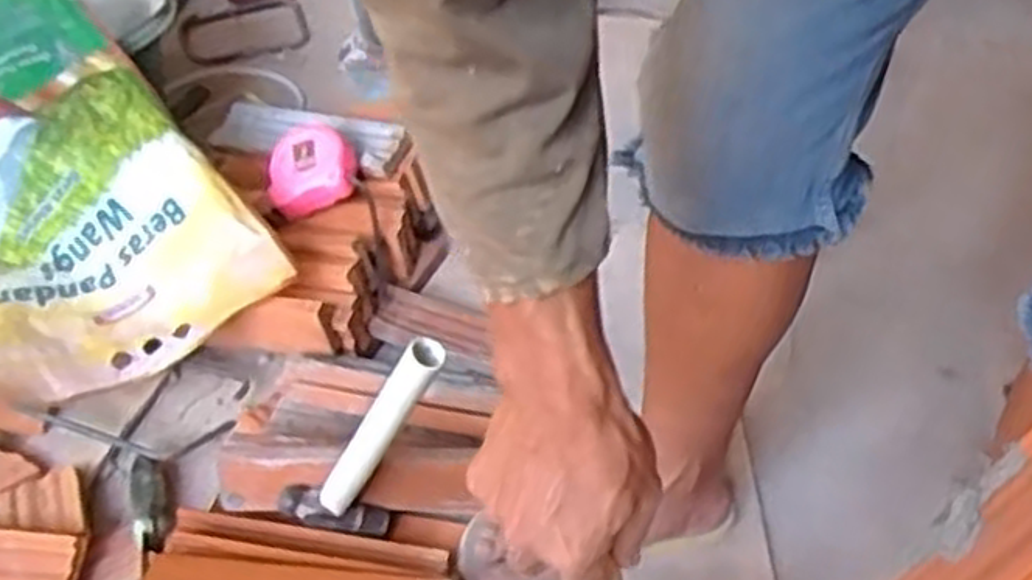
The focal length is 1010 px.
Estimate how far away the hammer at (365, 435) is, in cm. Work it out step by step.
Edges: (445, 350), (301, 521)
True size across the line of sight ≈ 17.0 cm
Size in the image = √((445 - 301)² + (521 - 350)²) = 224 px
Depth = focal length × true size / size in the image = 1010 × 17.0 / 224 = 76.7 cm
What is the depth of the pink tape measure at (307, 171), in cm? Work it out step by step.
Edges: (305, 124), (305, 218)
True size across the line of sight ≈ 9.6 cm
Size in the image = 218 - 124 = 94 px
Depth = focal length × true size / size in the image = 1010 × 9.6 / 94 = 103.1 cm
